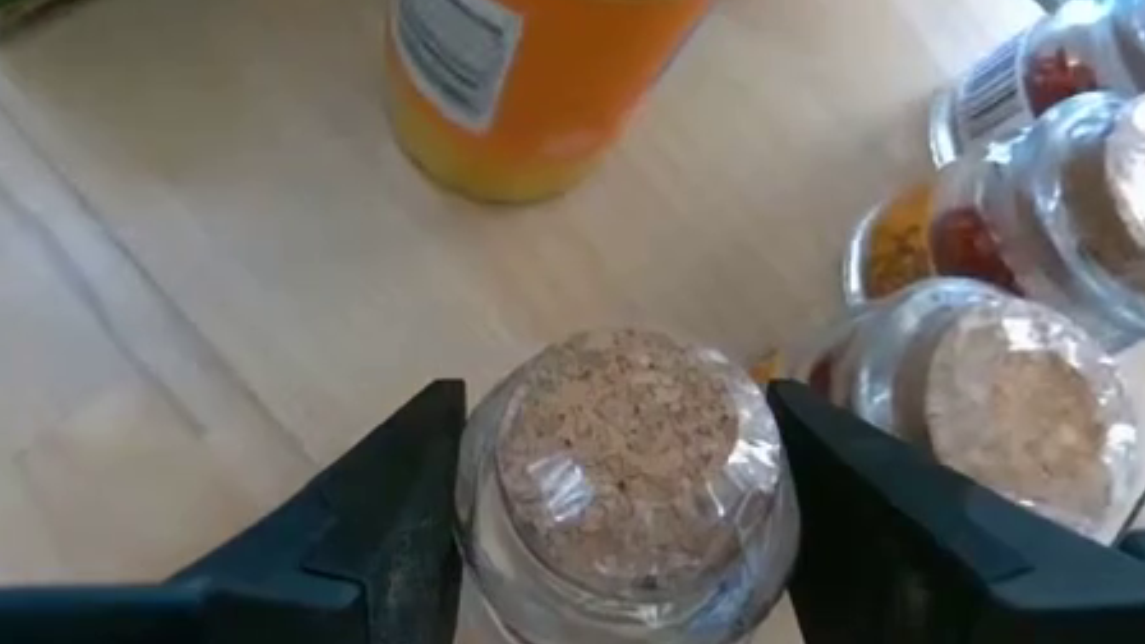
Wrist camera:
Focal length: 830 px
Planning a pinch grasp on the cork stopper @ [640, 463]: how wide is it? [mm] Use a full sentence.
The cork stopper @ [640, 463] is roughly 29 mm across.
